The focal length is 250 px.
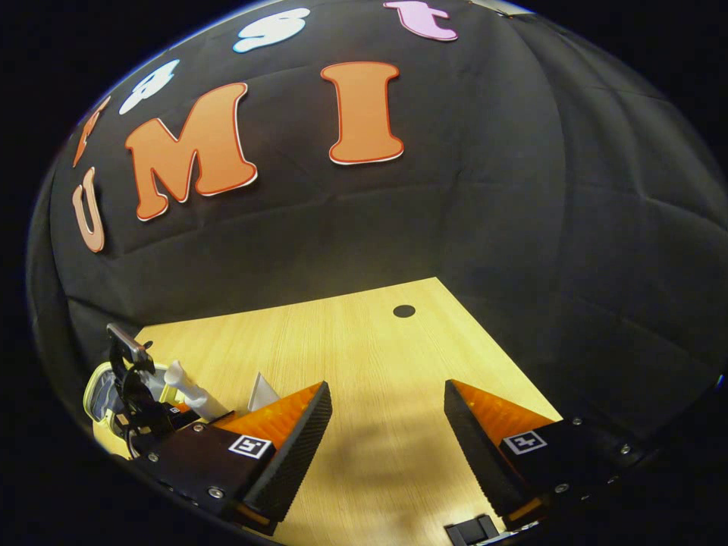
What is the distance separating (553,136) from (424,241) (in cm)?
49.2

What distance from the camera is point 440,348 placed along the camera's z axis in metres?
0.439

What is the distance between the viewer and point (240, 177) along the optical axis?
446mm

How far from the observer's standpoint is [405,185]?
534mm

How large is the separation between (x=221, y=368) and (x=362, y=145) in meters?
0.642

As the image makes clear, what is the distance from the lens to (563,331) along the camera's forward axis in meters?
0.505

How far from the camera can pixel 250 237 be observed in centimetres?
53.4

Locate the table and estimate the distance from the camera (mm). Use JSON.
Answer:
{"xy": [387, 356], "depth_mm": 444}

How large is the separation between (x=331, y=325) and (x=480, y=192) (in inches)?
21.53

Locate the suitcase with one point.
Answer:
(98, 394)

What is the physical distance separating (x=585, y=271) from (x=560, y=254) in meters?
0.089

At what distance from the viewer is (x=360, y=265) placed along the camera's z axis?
2.098ft

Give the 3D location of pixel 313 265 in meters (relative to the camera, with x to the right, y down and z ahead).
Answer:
(-0.129, -0.021, 0.614)

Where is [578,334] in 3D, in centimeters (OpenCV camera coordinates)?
(58.5, 18.6, 45.3)

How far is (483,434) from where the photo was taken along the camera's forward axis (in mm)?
73

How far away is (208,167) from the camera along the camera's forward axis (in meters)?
0.409

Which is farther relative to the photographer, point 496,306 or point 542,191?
point 496,306

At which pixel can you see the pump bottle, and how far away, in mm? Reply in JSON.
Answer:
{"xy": [191, 390], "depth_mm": 236}

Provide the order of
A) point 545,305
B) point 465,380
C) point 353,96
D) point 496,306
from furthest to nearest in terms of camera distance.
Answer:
point 496,306 → point 545,305 → point 353,96 → point 465,380

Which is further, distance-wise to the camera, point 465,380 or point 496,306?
point 496,306
